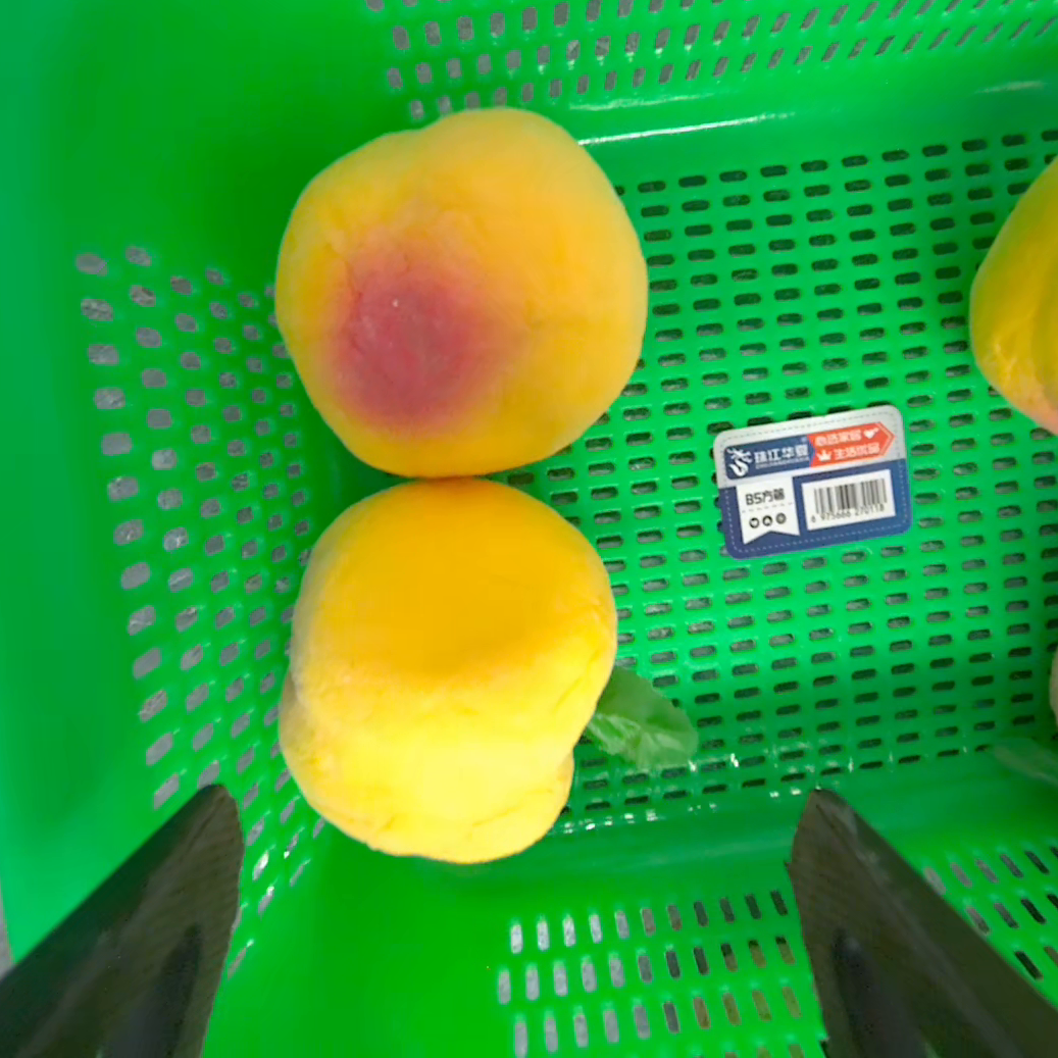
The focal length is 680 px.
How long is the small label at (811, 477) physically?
5.5 cm
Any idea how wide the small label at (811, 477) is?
3.4 cm
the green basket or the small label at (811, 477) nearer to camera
the green basket
